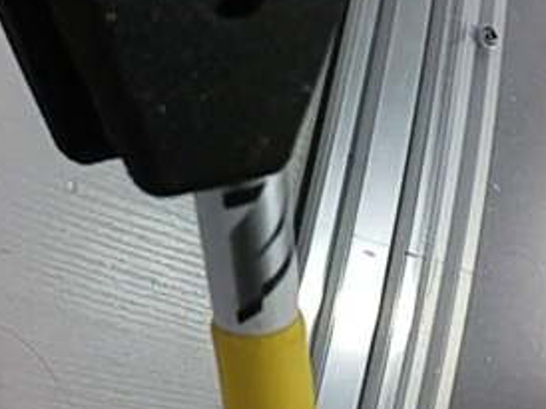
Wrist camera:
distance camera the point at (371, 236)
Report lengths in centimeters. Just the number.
29
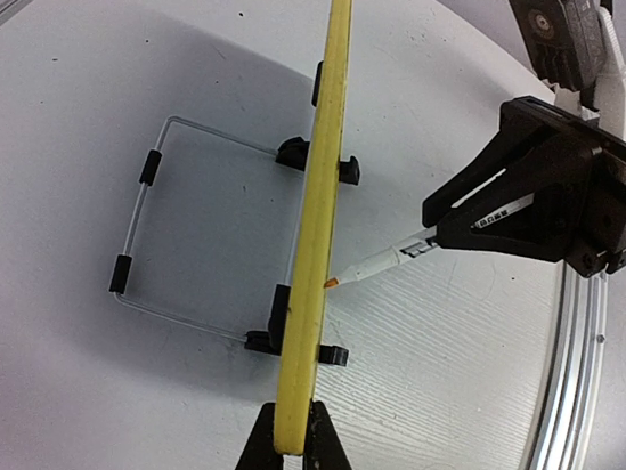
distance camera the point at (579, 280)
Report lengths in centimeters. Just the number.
41
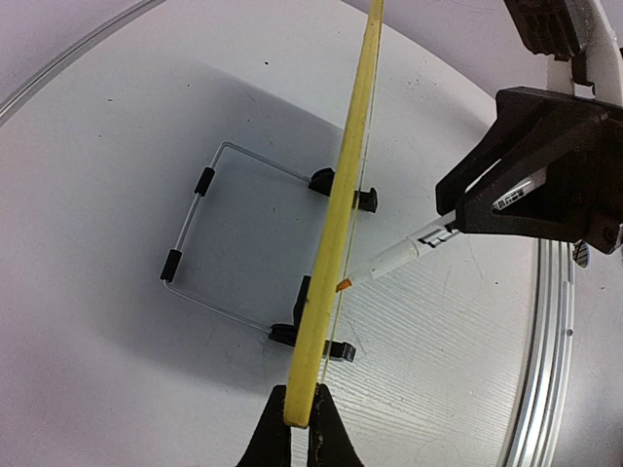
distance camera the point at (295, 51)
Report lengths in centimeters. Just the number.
44
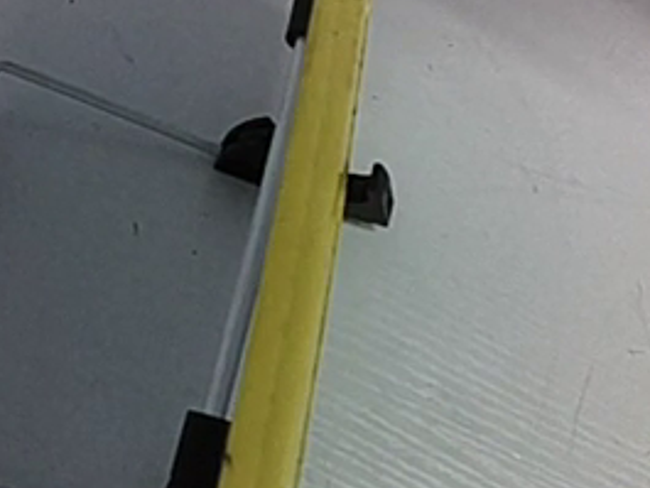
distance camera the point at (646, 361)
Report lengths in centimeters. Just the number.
38
